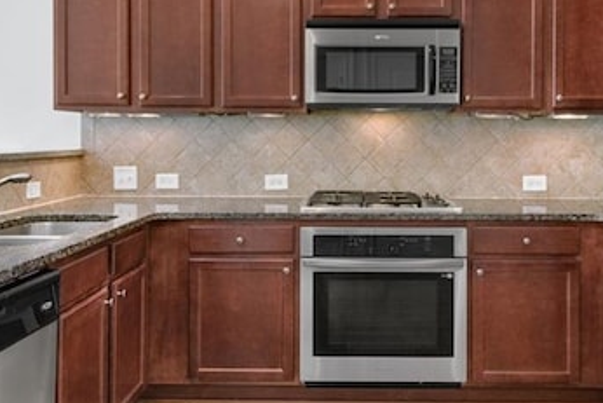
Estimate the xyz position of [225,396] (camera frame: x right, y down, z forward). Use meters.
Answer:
(-0.36, 0.93, 3.49)

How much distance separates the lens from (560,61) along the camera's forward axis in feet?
11.3

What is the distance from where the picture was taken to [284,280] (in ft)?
11.0

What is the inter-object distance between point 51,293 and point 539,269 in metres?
2.13

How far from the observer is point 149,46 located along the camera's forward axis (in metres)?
3.63

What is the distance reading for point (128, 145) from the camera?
4.02 meters

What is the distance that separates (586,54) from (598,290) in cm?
116

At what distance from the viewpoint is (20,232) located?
3.00 metres

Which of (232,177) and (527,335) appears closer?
(527,335)

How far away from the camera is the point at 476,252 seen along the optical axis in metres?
3.27

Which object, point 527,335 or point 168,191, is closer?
point 527,335

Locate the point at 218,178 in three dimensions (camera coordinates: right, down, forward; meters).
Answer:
(-0.45, -0.13, 3.98)

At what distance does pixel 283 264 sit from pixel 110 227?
867mm

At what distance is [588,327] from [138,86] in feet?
8.12

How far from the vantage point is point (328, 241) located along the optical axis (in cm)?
331

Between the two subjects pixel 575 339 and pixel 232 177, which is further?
pixel 232 177

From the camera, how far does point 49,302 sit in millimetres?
2159

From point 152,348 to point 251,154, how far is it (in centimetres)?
117

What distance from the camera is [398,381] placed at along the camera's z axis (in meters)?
3.33

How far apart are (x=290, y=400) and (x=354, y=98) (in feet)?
4.85

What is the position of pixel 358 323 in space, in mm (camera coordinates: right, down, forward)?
(265, 562, 3325)
